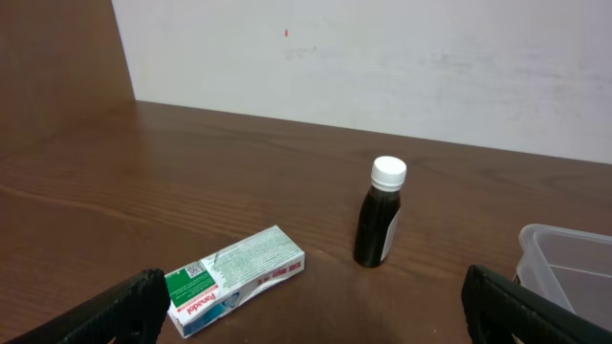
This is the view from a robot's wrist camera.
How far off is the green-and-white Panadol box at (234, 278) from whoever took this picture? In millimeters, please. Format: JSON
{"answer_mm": 262}
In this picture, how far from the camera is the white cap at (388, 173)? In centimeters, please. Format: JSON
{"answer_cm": 26.6}
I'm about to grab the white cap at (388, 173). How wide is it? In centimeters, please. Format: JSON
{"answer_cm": 2.9}
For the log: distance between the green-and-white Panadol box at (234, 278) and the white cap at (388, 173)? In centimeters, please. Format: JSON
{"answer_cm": 15.8}
